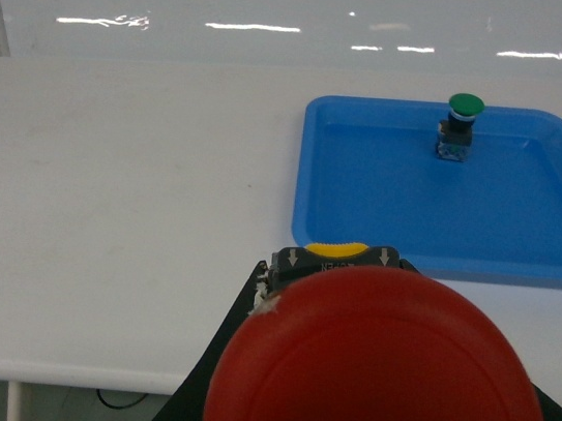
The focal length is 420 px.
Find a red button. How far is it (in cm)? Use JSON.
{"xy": [368, 360], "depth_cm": 6.5}
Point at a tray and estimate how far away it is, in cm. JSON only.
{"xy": [368, 194], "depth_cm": 45.9}
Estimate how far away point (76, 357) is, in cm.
33.1
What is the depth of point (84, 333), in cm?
34.6
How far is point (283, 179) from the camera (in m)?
0.480
